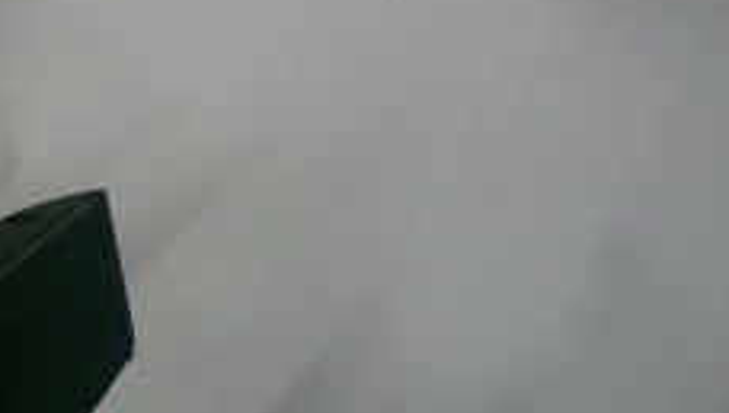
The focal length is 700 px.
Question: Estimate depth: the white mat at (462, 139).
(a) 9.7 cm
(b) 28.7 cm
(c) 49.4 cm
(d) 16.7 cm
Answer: d

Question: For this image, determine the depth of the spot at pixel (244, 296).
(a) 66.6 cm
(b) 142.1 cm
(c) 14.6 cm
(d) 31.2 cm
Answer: c

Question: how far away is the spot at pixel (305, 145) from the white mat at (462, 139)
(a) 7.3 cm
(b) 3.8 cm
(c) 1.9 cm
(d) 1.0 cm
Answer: b

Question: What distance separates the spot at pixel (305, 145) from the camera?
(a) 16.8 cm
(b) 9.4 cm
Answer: a

